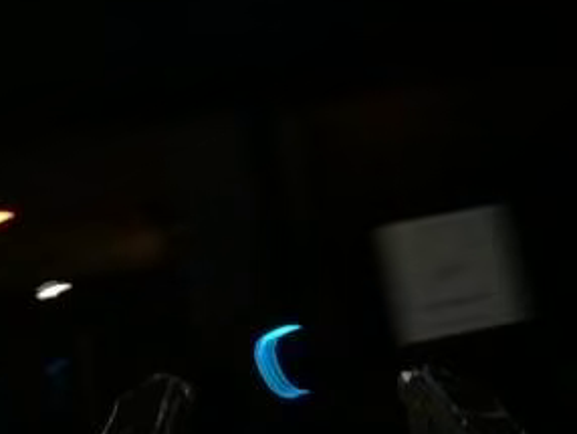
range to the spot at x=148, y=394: 73 mm
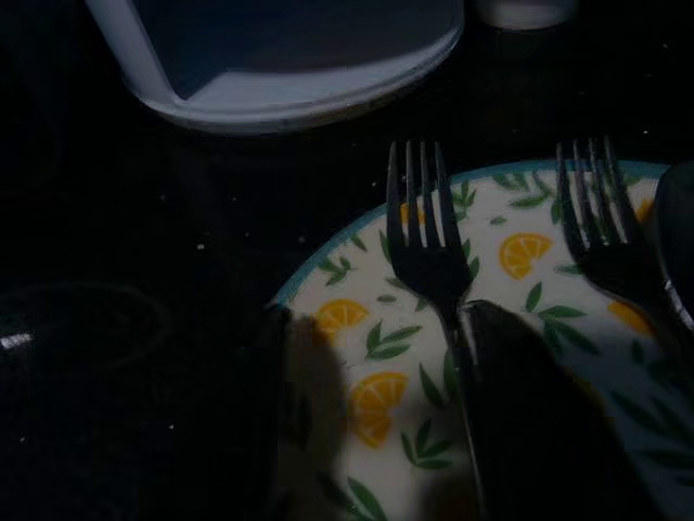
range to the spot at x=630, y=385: 108 mm
